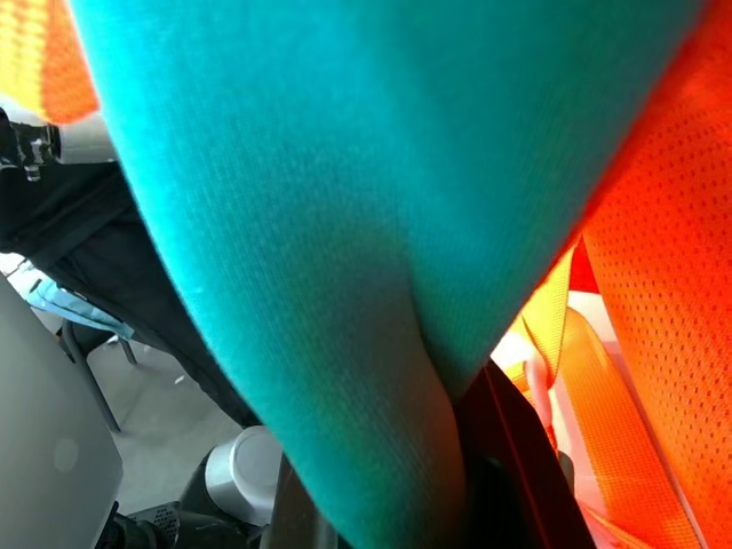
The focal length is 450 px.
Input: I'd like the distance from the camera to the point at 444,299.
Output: around 5.7 cm
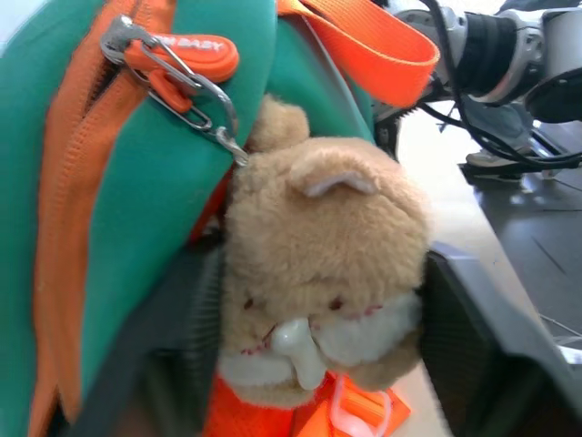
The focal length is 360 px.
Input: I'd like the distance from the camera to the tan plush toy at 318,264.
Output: around 8.1 cm
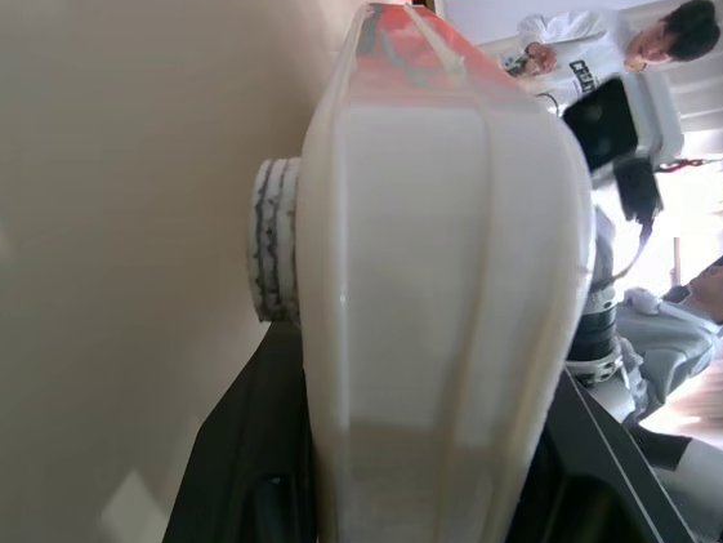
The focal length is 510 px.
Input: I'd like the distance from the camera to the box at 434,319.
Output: around 5.3 cm
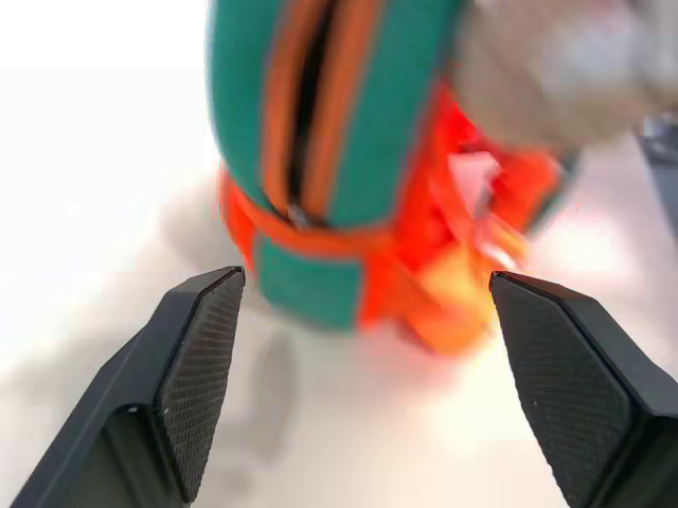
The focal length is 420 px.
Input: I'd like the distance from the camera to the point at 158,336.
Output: around 6.8 cm
